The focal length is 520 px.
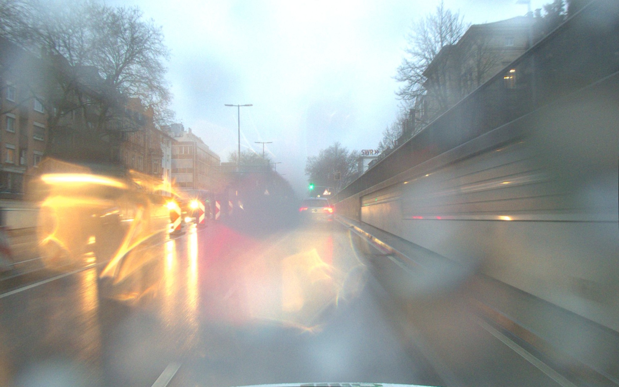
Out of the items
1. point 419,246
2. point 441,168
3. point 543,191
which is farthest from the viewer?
point 419,246

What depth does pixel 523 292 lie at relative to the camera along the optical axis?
24.1ft

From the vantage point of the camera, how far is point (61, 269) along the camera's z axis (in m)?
9.98

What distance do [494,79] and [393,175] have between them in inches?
433

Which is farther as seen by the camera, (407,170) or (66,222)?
(407,170)

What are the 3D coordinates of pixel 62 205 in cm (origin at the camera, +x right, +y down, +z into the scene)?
(-486, 28, 1002)

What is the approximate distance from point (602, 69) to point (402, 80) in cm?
3594

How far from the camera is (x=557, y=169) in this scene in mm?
6390

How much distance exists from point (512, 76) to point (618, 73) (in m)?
2.79

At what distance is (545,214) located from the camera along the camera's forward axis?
662 cm

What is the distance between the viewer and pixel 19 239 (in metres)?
8.28

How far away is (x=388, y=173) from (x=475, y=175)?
1135cm

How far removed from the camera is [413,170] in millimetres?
13968

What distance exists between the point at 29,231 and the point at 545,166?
897cm

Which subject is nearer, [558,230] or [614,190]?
[614,190]

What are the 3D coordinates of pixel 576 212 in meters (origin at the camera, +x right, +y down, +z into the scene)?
(3.00, 0.24, 5.95)

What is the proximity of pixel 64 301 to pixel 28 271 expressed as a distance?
33.6 inches

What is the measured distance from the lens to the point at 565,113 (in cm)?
587

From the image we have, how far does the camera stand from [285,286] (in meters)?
8.76

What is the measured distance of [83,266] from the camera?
10133 millimetres

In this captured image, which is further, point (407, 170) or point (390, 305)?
point (407, 170)

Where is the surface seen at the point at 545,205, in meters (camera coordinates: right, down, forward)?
(2.94, 0.18, 6.62)

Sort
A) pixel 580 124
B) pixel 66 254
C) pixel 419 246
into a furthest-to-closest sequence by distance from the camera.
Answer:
pixel 419 246
pixel 66 254
pixel 580 124
